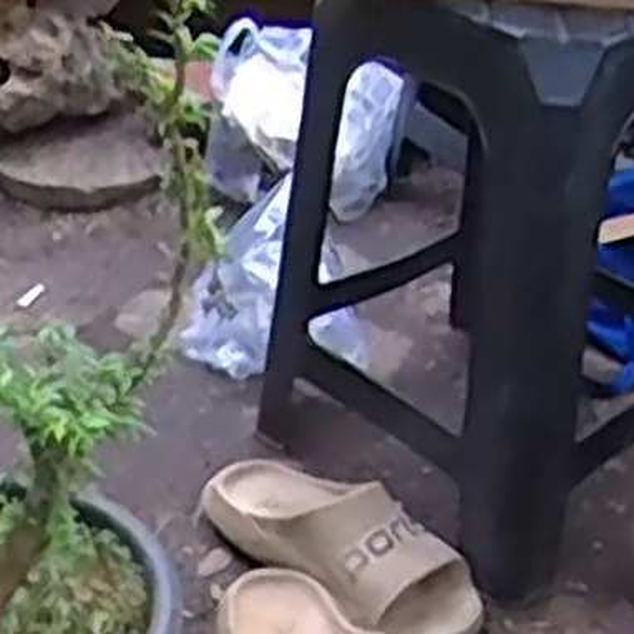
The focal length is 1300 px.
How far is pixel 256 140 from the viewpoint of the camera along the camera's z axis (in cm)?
170.4

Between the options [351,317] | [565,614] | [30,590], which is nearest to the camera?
[30,590]

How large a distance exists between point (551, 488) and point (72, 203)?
934 millimetres

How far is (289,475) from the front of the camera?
114.3 cm

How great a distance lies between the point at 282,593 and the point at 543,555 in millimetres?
215

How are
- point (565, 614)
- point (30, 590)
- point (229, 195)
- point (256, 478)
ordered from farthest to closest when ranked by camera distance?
point (229, 195), point (256, 478), point (565, 614), point (30, 590)

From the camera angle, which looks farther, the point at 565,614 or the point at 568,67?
the point at 565,614

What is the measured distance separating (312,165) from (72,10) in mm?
690

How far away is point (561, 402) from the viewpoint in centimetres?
101.9

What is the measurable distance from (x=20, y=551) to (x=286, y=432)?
1.685 ft

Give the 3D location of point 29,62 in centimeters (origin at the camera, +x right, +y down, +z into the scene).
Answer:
(-37.3, -33.1, 175.4)

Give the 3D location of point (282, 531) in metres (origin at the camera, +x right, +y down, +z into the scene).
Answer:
(-0.028, 0.175, 1.050)

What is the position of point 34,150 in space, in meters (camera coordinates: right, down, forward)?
(-0.375, -0.220, 1.782)

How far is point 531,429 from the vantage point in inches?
38.74

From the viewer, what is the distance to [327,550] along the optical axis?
3.320 feet

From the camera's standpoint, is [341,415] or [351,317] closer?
[341,415]

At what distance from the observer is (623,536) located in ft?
3.708

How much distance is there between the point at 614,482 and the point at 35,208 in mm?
890

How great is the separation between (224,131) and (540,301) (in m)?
0.871

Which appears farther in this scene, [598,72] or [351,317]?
[351,317]

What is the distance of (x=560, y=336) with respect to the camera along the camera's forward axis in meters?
1.008

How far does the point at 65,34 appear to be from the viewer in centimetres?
177.7

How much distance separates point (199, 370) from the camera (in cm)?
135.5
